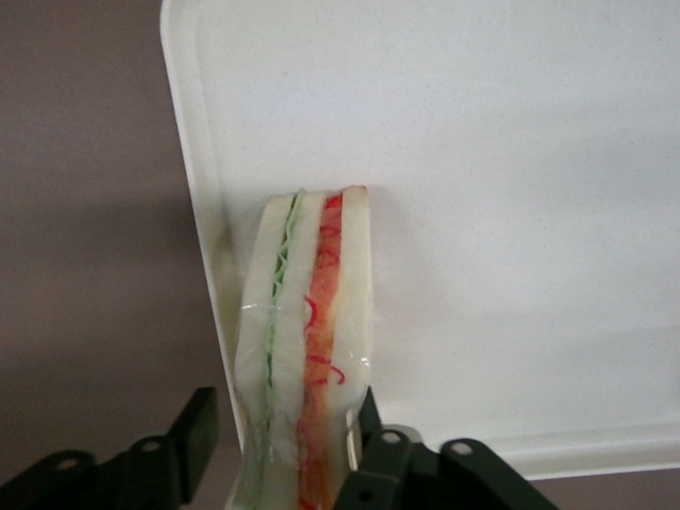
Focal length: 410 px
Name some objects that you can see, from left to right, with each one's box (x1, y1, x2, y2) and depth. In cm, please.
- white plastic tray: [162, 0, 680, 478], 19.2 cm
- wrapped sandwich: [231, 186, 371, 510], 13.5 cm

